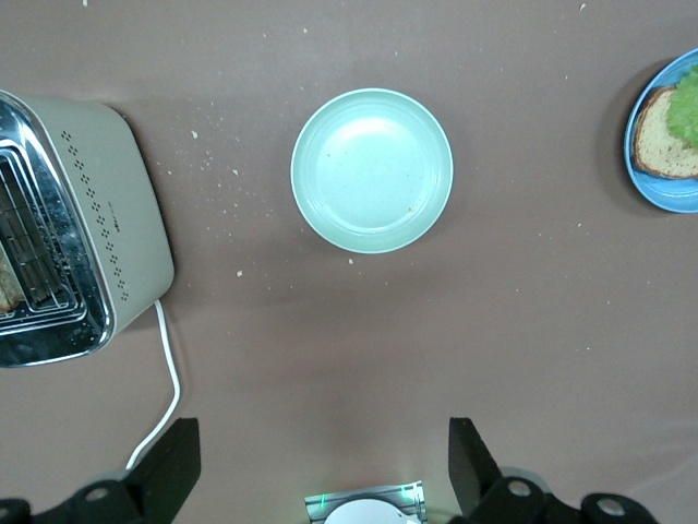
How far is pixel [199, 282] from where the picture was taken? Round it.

58 centimeters

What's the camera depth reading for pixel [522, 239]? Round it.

57 centimeters

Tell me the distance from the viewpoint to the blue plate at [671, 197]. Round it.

55 centimeters

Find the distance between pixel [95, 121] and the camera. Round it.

44 centimeters

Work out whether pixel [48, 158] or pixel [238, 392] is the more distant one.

Pixel [238, 392]

